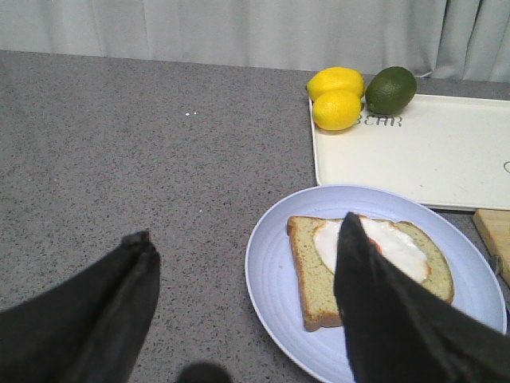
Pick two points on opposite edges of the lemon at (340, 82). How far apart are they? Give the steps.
Physical size: about 8.5 cm
Endpoints: (306, 85), (364, 81)
Size in the image = sqrt((364 - 306)^2 + (85 - 81)^2) = 58 px
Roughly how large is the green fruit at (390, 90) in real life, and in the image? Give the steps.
Physical size: about 7.9 cm
Endpoints: (370, 110), (409, 72)
Size in the image = sqrt((409 - 370)^2 + (110 - 72)^2) = 54 px
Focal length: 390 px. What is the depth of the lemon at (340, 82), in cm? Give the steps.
Depth = focal length * physical size / size in the image = 390 * 8.5 / 58 = 57.2 cm
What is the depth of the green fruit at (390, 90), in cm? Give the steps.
Depth = focal length * physical size / size in the image = 390 * 7.9 / 54 = 57.1 cm
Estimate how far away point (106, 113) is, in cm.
58.7
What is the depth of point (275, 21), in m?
0.677
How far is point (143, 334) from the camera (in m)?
0.101
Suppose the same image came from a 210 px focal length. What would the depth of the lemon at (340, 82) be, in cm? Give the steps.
Depth = focal length * physical size / size in the image = 210 * 8.5 / 58 = 30.8 cm
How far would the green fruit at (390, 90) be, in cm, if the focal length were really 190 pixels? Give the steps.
Depth = focal length * physical size / size in the image = 190 * 7.9 / 54 = 27.8 cm
